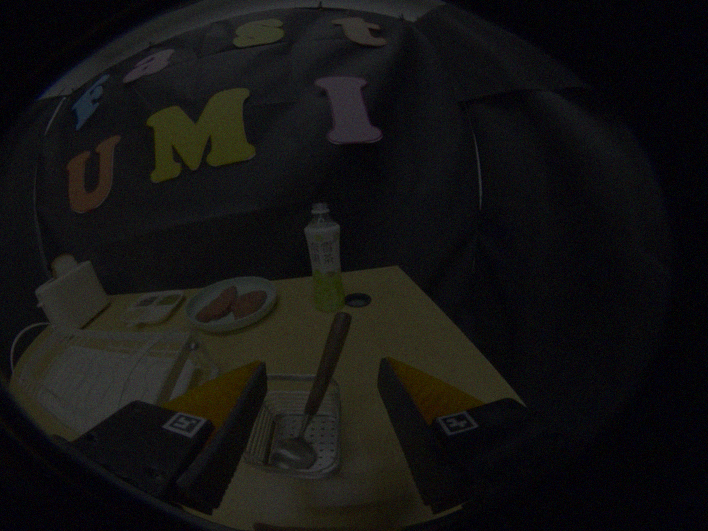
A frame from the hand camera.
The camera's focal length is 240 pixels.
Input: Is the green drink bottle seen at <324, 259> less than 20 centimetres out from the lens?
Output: nope
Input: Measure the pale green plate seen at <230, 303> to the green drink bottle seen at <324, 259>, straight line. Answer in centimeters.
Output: 22.3 centimetres
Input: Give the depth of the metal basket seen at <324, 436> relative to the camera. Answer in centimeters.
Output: 17.6 centimetres
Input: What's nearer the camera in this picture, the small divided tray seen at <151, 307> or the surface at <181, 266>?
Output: the small divided tray seen at <151, 307>
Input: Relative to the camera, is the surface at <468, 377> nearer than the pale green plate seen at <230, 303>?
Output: yep
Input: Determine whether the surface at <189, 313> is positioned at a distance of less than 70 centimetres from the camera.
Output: yep
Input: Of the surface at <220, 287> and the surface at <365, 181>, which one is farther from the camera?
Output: the surface at <365, 181>
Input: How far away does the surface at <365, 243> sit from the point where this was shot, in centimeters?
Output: 67.7 centimetres
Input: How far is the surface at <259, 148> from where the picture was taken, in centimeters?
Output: 52.4 centimetres
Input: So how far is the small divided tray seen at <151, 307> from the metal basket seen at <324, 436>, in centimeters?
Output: 52.6 centimetres
